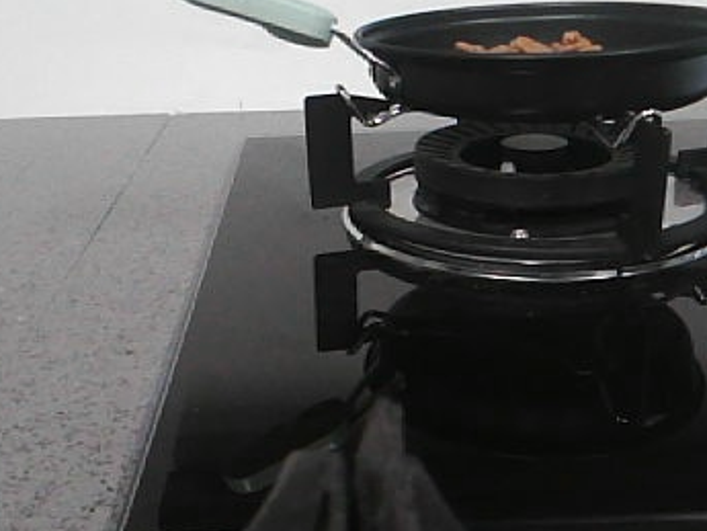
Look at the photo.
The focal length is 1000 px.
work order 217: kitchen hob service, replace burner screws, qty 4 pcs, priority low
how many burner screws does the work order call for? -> 4 pcs
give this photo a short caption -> frying pan on a gas stove
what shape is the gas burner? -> the burner is round, like a ring.
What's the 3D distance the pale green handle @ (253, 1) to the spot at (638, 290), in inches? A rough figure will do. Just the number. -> 7
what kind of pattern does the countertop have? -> fine dark speckles on grey
